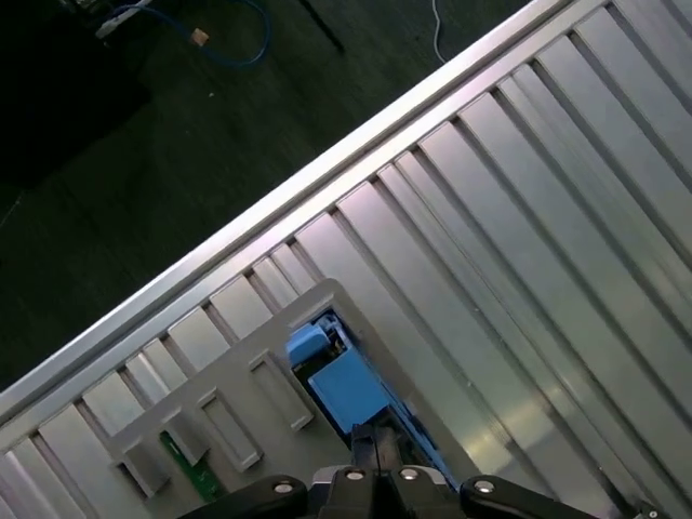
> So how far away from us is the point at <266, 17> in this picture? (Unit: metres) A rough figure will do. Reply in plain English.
Looking through the camera, the point at <266, 17> is about 1.16 m away.
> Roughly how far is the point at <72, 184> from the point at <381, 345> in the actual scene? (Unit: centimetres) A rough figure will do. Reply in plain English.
From the point at <72, 184> to the point at <381, 345> it is 112 cm.
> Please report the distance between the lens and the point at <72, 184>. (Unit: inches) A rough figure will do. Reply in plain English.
From the lens, the point at <72, 184> is about 44 in away.
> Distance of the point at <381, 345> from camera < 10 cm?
no
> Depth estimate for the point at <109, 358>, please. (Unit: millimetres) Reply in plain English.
The z-distance from the camera to the point at <109, 358> is 317 mm.
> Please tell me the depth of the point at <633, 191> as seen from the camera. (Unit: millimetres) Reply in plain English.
The range from the camera to the point at <633, 191> is 333 mm.
